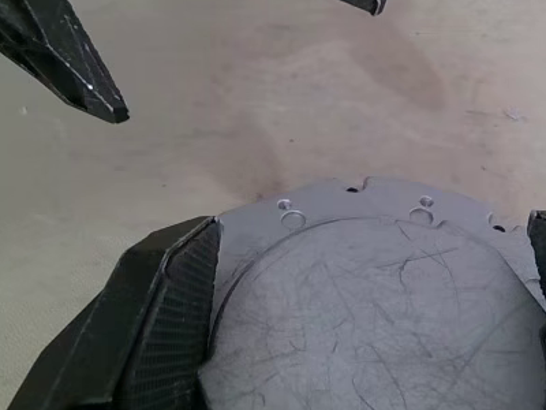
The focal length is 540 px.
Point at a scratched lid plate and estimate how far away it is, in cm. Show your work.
Position in the image: (377, 384)
Edges: (210, 359), (545, 359)
Span in pixels = 545 − 210 = 335 px
Physical span ≈ 5.2 cm
Distance = focal length × physical span / span in pixels = 540 × 5.2 / 335 = 8.4 cm
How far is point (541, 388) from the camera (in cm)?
7.9
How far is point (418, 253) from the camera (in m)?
0.10
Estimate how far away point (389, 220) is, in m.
0.10
